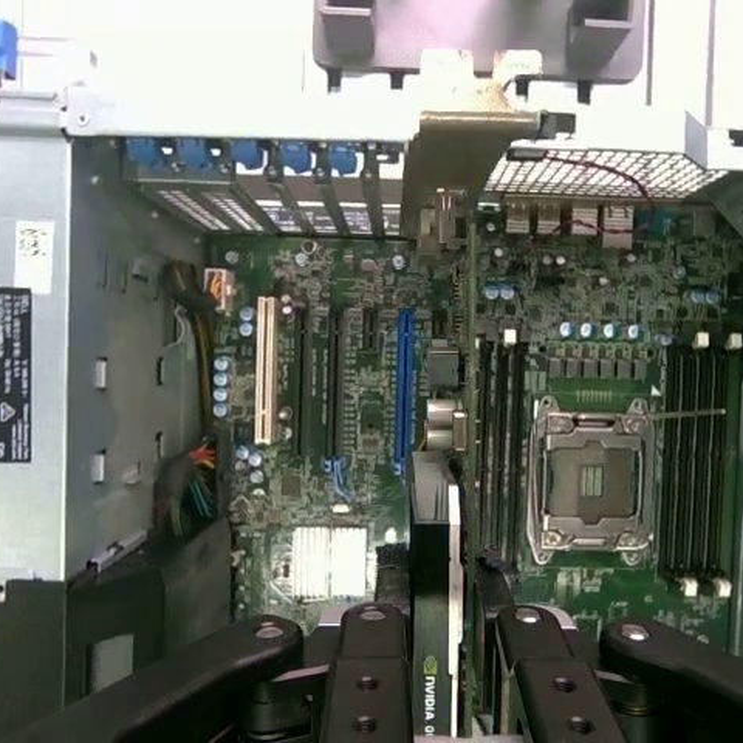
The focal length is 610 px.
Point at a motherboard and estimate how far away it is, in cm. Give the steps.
Pixel: (578, 336)
Edges: (214, 407), (735, 427)
Size in pixels = √((735 − 214)² + (427 − 407)²) = 521 px
True size ≈ 31.7 cm
Depth = focal length × true size ÷ size in pixels = 610 × 31.7 ÷ 521 = 37.1 cm
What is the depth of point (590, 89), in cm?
38.7
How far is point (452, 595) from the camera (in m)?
0.133
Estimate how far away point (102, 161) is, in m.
0.241
